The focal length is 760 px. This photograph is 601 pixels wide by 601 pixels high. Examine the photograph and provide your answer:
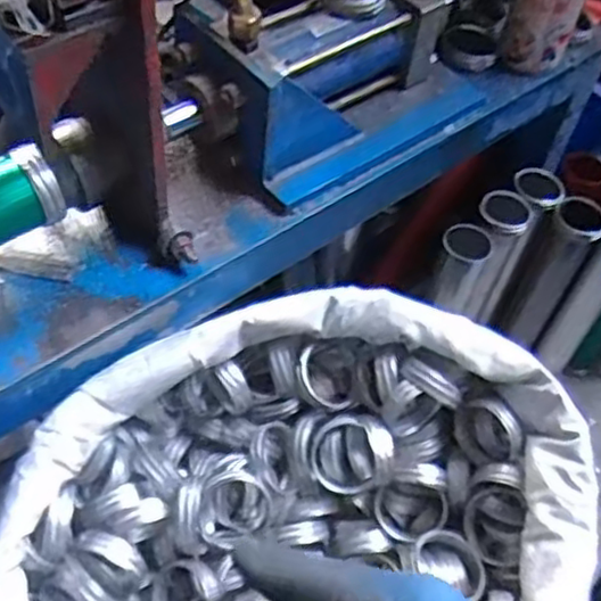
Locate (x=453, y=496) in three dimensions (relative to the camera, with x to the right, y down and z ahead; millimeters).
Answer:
(121, 156, 600)

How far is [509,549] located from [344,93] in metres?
0.394

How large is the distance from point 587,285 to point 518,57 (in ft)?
1.013

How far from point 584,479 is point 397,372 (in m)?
0.151

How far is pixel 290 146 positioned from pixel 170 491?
28.1 cm

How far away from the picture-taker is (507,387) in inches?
22.65

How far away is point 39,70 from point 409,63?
1.228 feet

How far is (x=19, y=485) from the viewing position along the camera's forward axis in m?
0.508

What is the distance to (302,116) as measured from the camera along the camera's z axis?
596 mm

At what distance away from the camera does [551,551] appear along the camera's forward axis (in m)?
0.514

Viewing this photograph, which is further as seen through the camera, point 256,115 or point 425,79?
point 425,79

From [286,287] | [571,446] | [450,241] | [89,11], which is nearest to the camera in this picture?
[89,11]

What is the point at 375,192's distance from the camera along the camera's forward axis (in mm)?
678

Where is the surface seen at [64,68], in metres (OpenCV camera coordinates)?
(-0.133, -0.130, 0.427)

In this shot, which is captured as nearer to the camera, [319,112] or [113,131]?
[113,131]

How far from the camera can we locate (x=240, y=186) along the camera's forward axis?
0.620 meters

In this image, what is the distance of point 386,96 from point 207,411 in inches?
12.85

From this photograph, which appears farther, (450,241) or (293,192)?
(450,241)

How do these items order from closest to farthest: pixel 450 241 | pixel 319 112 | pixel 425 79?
pixel 319 112 → pixel 425 79 → pixel 450 241

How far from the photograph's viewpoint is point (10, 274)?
549 millimetres

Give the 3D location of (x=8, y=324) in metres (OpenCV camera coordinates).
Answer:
(-0.204, 0.017, 0.527)

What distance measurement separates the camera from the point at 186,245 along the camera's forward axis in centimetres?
56.7

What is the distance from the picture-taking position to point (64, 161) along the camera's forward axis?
0.514m
